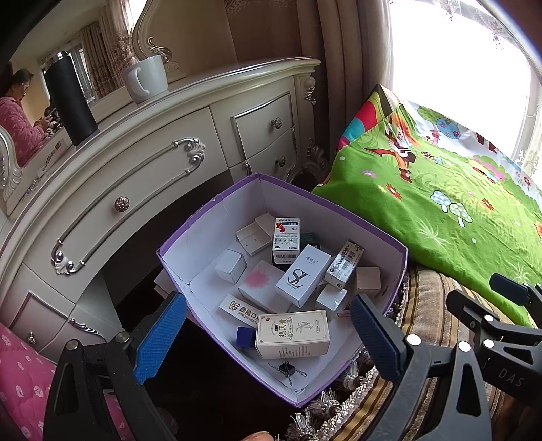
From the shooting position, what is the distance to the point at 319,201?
1.053ft

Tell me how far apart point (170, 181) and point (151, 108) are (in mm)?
149

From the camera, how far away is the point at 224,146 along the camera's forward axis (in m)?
0.388

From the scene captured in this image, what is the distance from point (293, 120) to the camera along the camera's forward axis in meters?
0.510

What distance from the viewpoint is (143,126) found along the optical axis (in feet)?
0.810

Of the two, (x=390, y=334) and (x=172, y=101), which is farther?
(x=172, y=101)

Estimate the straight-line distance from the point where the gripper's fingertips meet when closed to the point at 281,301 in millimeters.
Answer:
186

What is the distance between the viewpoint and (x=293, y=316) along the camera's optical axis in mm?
274

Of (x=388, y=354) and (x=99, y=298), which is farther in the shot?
(x=99, y=298)

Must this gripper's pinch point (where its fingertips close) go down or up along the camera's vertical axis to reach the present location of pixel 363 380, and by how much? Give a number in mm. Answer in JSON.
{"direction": "down", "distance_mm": 103}

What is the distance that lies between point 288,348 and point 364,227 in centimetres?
19.8

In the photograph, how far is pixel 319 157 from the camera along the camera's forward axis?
0.652m

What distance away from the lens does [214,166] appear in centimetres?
40.1

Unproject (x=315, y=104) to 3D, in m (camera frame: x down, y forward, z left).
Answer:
(-0.397, 0.538, -0.148)

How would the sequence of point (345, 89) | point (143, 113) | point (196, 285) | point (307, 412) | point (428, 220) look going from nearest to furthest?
point (307, 412) < point (143, 113) < point (428, 220) < point (196, 285) < point (345, 89)

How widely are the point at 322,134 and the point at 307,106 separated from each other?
12.8cm

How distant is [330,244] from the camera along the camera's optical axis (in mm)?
371

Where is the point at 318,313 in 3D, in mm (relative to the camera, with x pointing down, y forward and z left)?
(110, 269, -70)

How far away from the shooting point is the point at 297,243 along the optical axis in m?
0.314

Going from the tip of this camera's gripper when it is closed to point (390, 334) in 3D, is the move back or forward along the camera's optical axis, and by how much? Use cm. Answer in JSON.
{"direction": "back", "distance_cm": 6.5}

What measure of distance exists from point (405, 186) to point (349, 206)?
13.7cm

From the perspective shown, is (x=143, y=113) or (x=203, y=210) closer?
(x=143, y=113)

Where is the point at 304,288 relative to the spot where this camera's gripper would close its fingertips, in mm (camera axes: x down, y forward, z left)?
(38, 142, -50)

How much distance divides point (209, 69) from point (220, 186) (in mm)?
543

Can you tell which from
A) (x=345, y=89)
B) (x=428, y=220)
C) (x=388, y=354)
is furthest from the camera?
(x=345, y=89)

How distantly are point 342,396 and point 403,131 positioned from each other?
0.590 meters

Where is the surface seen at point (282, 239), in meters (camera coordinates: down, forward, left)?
(0.008, 0.322, -0.024)
